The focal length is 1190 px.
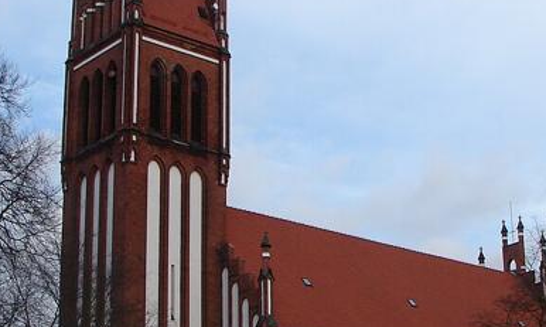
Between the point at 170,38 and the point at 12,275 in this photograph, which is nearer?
the point at 12,275

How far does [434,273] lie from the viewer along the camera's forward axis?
58224 mm

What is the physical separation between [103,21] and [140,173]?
25.5ft

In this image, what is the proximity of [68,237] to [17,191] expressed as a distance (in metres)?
17.7

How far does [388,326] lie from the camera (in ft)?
167

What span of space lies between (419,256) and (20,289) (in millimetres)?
31814

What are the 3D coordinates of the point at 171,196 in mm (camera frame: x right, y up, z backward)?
(-4007, -1290, -47119)

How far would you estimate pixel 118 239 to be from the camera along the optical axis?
45168mm

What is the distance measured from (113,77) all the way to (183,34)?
352cm

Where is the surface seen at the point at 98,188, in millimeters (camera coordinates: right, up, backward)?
(-6964, -1015, -47476)

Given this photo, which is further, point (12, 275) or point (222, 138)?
point (222, 138)

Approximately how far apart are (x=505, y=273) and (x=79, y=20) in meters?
26.5

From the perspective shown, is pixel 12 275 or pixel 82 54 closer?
pixel 12 275

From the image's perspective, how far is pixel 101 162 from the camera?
4766 cm

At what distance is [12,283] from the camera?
99.8 ft

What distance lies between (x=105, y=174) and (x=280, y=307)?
345 inches

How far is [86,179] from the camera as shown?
48.3 m

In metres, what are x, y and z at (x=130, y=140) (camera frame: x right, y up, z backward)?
(-5.52, 0.88, -46.19)

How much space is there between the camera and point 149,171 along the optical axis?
46734 mm

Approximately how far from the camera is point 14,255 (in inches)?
1184

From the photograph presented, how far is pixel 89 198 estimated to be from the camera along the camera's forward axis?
4786cm
